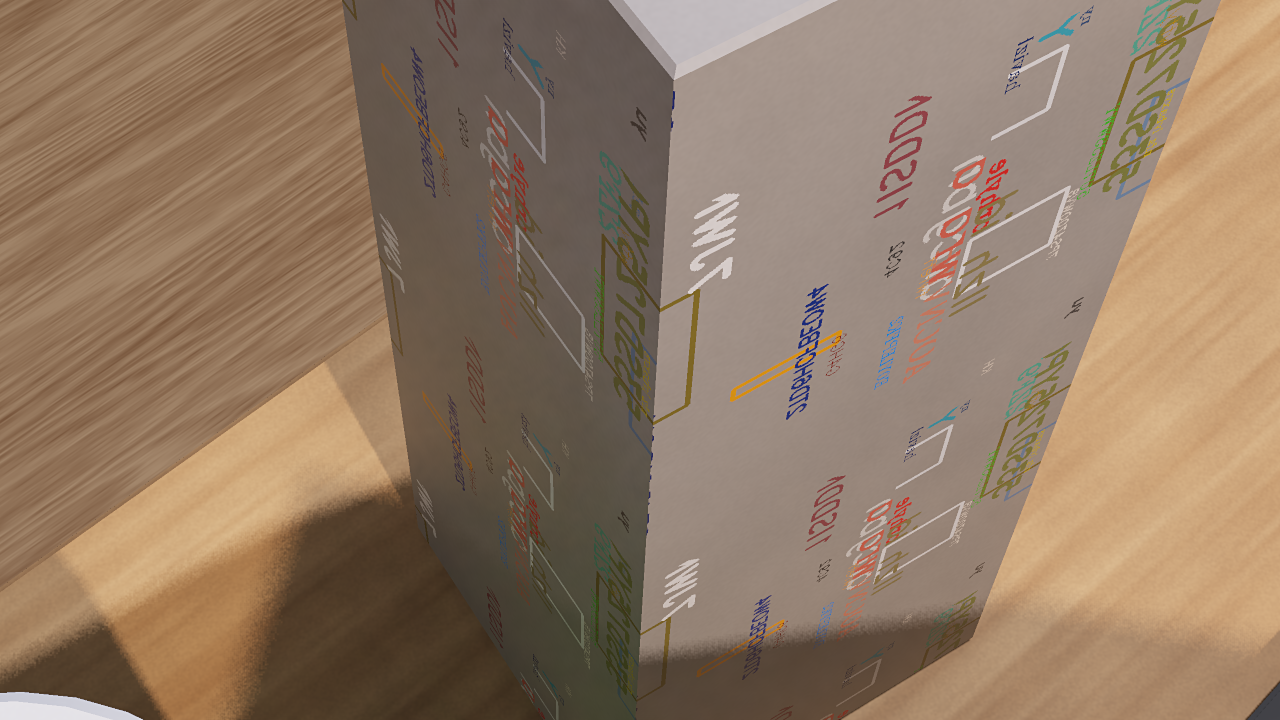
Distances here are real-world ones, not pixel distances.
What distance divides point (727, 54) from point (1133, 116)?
0.263 ft

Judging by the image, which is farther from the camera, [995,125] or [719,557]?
[719,557]

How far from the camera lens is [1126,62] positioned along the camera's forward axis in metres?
0.24

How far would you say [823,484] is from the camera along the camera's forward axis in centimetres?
28.7

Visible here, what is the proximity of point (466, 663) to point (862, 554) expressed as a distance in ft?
0.33

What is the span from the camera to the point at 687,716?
33.2cm

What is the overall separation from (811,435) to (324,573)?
15.4 cm

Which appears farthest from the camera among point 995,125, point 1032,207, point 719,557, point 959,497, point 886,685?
point 886,685

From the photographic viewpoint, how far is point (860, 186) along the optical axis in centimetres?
22.5

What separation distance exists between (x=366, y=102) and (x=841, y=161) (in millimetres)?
91

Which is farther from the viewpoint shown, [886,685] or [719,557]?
[886,685]

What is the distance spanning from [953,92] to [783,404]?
5.3 centimetres

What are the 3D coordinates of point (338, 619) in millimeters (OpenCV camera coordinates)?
(-56, 48, 393)

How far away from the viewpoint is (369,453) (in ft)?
1.35

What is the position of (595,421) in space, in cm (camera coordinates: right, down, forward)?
(-0.6, 0.8, 26.2)

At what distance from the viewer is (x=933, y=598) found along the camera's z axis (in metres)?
0.36

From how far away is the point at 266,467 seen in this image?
409 millimetres

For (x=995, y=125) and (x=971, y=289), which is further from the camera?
(x=971, y=289)

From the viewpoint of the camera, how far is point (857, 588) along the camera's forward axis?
331 millimetres

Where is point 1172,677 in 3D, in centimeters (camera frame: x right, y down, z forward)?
(9.9, 5.9, 39.1)

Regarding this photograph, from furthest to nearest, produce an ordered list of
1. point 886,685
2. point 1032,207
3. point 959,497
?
point 886,685
point 959,497
point 1032,207

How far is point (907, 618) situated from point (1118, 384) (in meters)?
0.09

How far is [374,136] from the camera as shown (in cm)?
29.2
